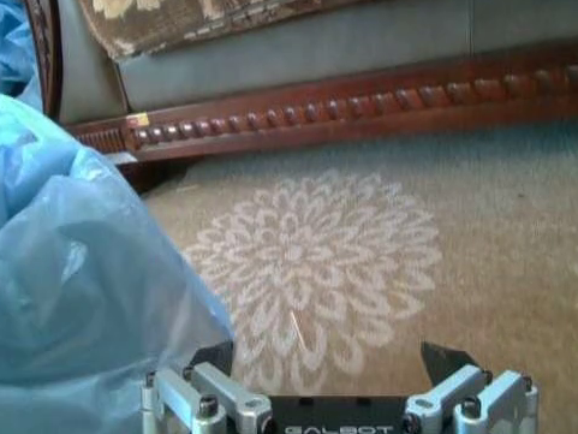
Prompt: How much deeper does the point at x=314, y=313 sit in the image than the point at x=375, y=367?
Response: About 9.1 cm

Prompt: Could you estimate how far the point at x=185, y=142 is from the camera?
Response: About 81.2 cm

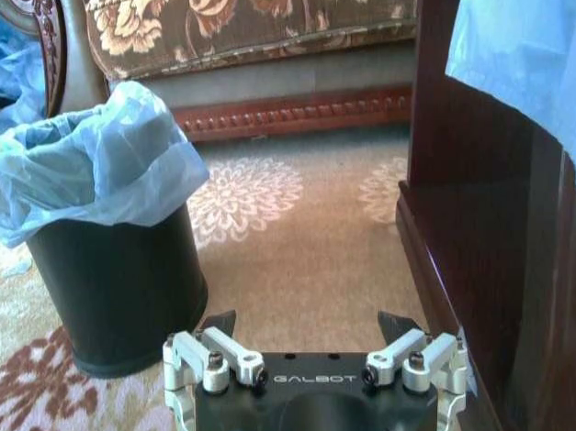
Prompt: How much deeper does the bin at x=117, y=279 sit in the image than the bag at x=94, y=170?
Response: About 5.9 cm

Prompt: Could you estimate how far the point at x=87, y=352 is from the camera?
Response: About 43.5 cm

